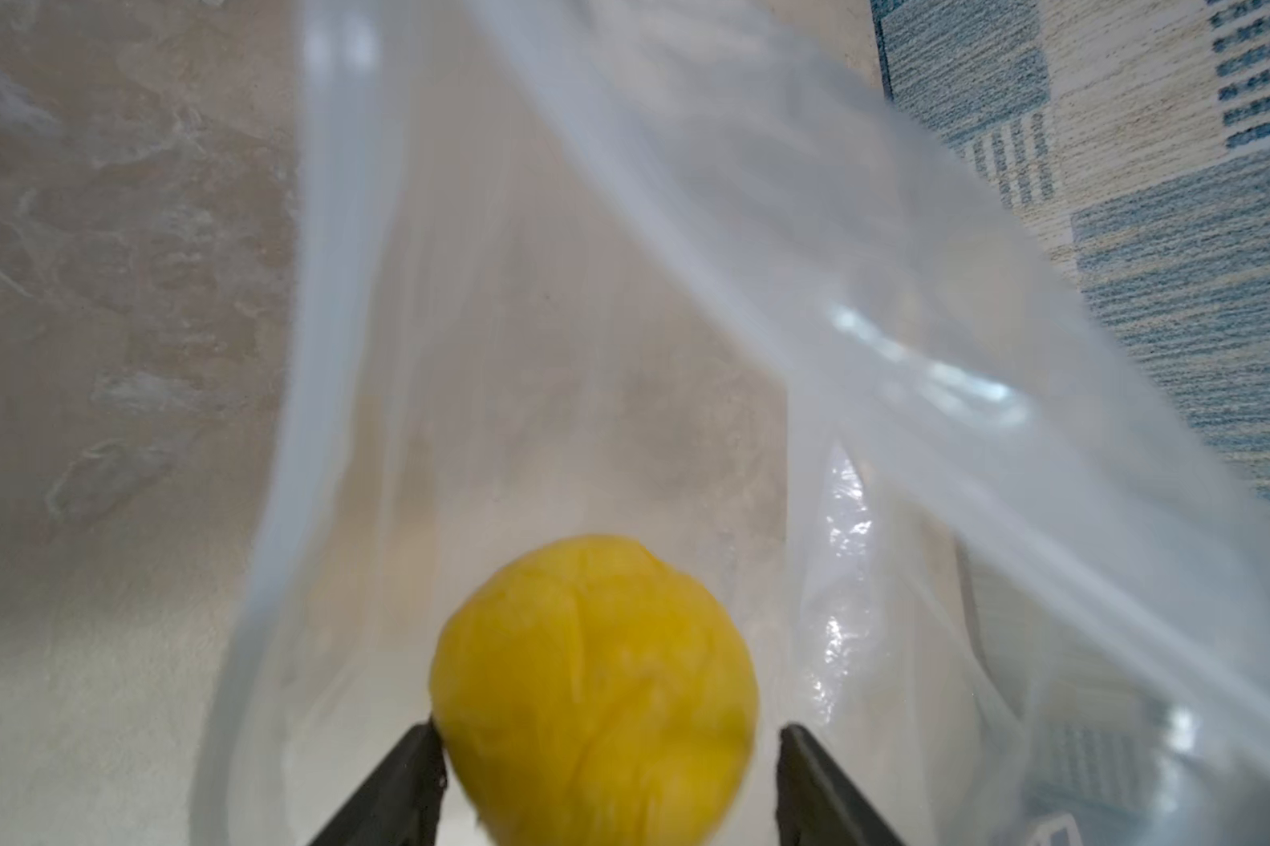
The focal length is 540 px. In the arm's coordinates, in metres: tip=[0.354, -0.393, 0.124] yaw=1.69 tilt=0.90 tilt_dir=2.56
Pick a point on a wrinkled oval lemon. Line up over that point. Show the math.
Wrinkled oval lemon: pixel (594, 684)
Where the gripper would land: (604, 761)
Offset right in the image: about -0.008 m
Offset up in the image: about 0.014 m
Image right, in the arm's axes = (cos(yaw), sin(yaw)) = (cos(1.69), sin(1.69)) = (-0.119, 0.993)
Image up, in the arm's axes = (-sin(yaw), cos(yaw)) = (-0.993, -0.119)
Move = offset right * image right + offset up * image up = -0.008 * (-0.119, 0.993) + 0.014 * (-0.993, -0.119) = (-0.013, -0.010) m
Target = tip + move = (0.354, -0.393) + (-0.013, -0.010) = (0.341, -0.403) m
Length of the move = sqrt((-0.013)^2 + (-0.010)^2) = 0.016 m
Lined up before moving (within 0.02 m)? 0.016 < 0.02, so yes
